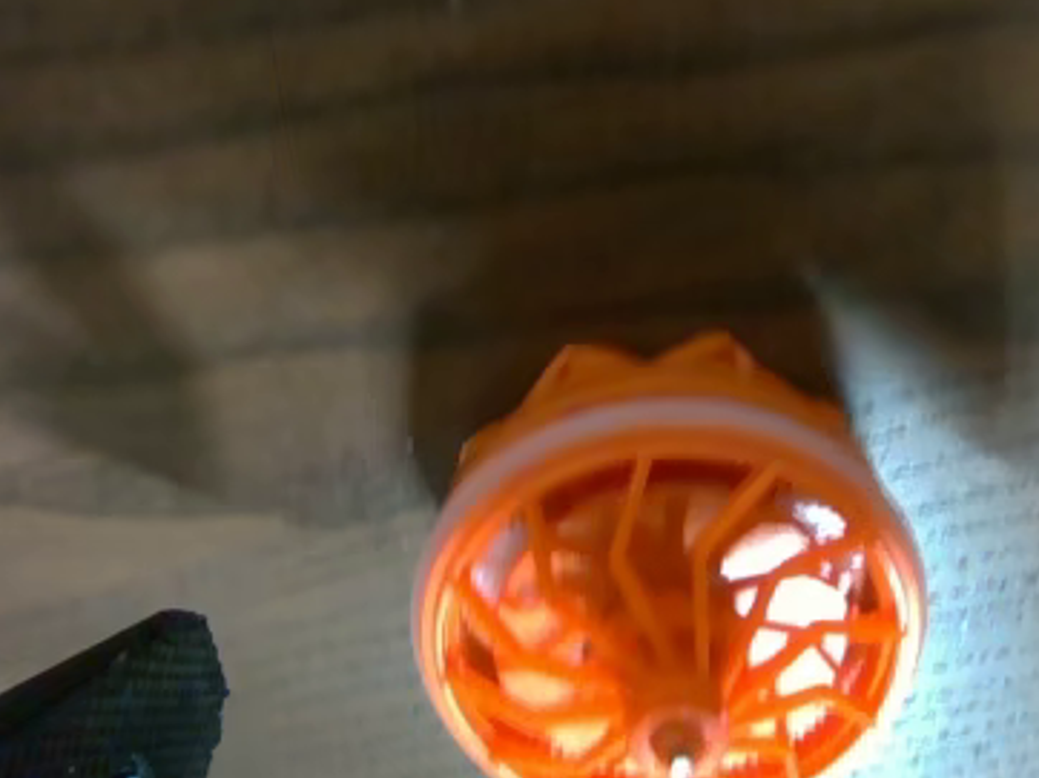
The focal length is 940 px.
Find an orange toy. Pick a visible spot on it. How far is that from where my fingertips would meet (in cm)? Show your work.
Where the fingertips would meet: pixel (636, 664), depth ≈ 9.5 cm
Orange toy: pixel (673, 587), depth ≈ 8.8 cm
Forward = object depth - fingertip depth = 8.8 - 9.5 = -0.7 cm
Right of the fingertips ≈ 0.4 cm
Down from the fingertips ≈ -1.0 cm
Distance = √(forward² + right² + down²) = √((-0.7)² + 0.4² + (-1.0)²) = 1.3 cm
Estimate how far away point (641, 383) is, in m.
0.09
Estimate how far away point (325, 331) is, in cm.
10.5
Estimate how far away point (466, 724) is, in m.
0.10
